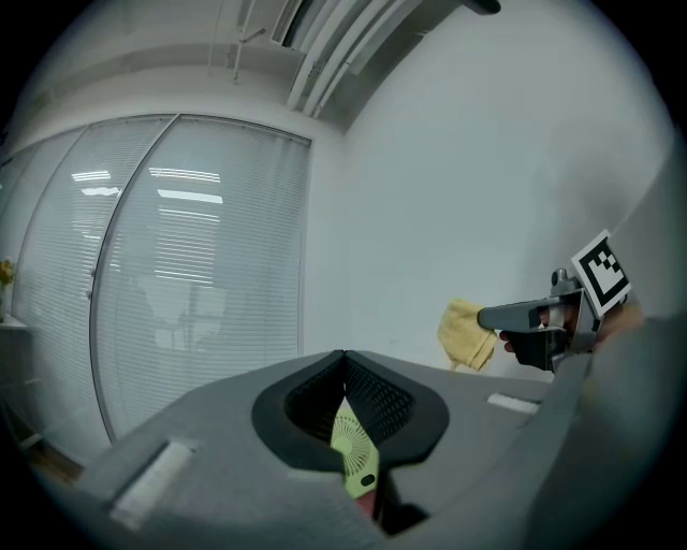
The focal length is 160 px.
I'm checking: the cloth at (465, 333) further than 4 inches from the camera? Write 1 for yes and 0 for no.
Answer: 1
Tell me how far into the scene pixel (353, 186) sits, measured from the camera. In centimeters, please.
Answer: around 98.6 centimeters
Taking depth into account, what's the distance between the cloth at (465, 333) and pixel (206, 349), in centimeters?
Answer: around 83.8 centimeters
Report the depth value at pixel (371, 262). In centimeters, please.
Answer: around 76.3 centimeters
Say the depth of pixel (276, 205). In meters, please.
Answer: around 0.824 meters
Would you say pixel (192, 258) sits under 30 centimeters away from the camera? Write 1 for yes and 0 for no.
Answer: 0
